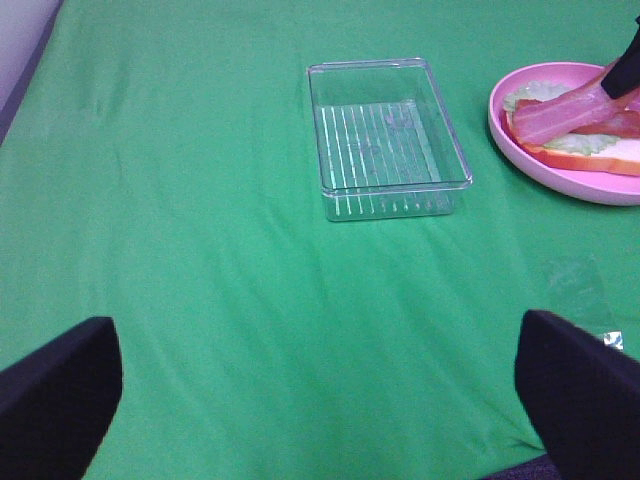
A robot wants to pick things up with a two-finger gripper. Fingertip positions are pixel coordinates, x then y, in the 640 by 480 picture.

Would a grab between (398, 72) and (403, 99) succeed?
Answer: Yes

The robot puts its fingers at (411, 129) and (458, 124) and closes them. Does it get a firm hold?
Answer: Yes

